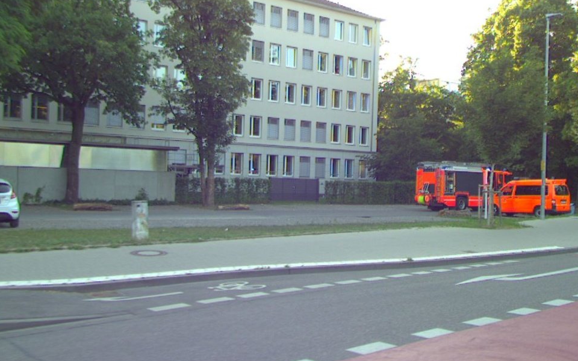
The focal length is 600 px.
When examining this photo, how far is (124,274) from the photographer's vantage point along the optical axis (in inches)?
387

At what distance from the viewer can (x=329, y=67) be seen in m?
56.8

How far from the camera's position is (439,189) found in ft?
128

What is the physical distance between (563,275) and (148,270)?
7.51 m

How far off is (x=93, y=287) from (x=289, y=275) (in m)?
3.41

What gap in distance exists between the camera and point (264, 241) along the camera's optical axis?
561 inches

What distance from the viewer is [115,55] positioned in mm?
29120

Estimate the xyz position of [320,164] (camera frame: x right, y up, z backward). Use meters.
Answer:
(2.95, 1.43, -56.37)

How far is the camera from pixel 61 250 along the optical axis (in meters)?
11.6

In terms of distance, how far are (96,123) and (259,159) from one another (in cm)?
1465

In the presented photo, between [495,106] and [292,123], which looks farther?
[292,123]

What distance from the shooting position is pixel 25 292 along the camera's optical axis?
817 cm

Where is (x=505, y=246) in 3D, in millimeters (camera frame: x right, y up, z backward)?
(5545, -1623, -15418)

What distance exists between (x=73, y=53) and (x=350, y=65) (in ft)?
104

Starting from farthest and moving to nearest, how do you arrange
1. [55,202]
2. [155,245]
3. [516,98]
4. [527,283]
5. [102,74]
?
[55,202] > [102,74] > [516,98] > [155,245] > [527,283]

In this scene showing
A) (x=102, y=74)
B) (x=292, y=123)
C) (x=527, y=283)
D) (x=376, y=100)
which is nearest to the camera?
(x=527, y=283)

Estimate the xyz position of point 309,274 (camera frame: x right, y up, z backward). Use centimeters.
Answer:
(38, -165, -1094)

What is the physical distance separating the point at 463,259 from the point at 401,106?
192 feet

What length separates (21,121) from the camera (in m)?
41.6

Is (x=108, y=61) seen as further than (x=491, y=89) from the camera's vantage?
Yes

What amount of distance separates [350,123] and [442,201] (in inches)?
827

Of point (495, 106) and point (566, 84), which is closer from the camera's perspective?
point (495, 106)

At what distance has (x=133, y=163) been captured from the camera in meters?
36.7
